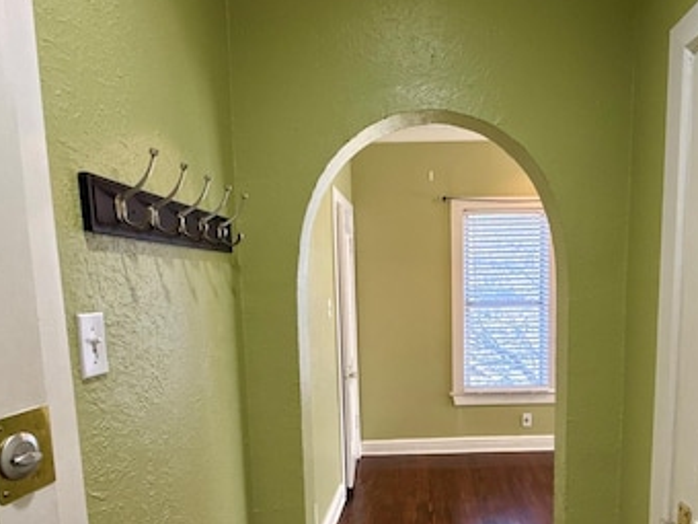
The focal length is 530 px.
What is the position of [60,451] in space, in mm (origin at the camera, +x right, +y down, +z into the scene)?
(-422, 290, 829)

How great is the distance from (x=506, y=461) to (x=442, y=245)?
1876 millimetres

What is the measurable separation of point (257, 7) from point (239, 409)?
3.99 ft

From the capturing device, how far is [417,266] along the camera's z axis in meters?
4.38

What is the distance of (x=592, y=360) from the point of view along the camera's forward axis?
5.16 ft

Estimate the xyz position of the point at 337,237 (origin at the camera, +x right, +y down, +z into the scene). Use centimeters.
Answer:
(-4, -13, 372)

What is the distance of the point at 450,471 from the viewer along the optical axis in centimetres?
390

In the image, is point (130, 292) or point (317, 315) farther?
point (317, 315)

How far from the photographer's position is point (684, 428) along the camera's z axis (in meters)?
1.14

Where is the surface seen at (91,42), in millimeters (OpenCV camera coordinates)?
(-433, -367, 1086)

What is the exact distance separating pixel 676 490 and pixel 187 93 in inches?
62.7

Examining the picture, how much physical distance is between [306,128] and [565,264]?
908 millimetres

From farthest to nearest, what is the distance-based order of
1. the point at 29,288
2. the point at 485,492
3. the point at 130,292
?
the point at 485,492, the point at 130,292, the point at 29,288

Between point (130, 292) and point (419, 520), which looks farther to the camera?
point (419, 520)

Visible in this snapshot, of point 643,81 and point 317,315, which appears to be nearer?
point 643,81

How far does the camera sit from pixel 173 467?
123cm

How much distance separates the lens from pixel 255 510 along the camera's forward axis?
1713 millimetres

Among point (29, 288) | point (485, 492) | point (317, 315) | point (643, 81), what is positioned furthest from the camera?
point (485, 492)

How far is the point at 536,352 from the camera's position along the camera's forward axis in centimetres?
425

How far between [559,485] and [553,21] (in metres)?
1.48

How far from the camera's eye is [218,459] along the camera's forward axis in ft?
4.90

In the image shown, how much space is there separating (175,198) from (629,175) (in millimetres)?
1294

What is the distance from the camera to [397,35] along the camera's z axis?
5.60 feet
